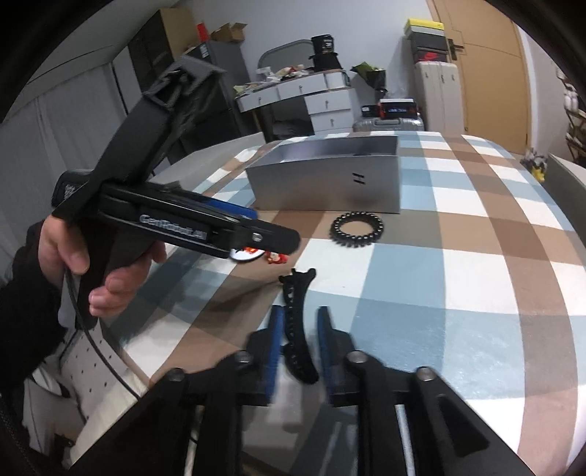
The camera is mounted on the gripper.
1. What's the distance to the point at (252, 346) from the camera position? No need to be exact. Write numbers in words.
Nine centimetres
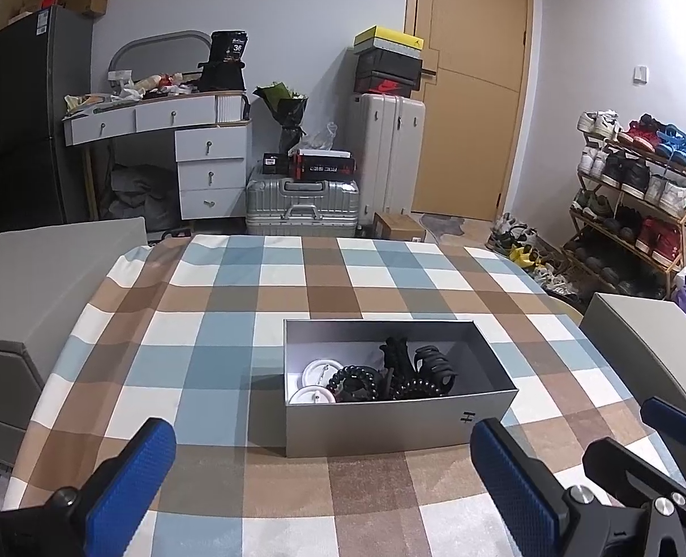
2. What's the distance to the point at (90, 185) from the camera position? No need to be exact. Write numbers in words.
One hundred fifty-two centimetres
